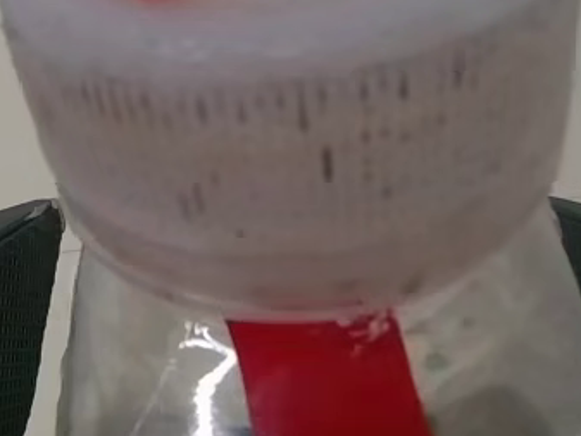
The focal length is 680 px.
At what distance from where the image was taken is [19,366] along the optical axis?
0.081 meters

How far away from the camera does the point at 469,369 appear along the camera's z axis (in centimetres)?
8.8

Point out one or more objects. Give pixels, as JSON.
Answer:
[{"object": "red-and-white cap", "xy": [293, 71]}]

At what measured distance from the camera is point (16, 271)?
81 mm

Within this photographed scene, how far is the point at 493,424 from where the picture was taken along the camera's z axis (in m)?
0.089

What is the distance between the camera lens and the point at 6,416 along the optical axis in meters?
0.075
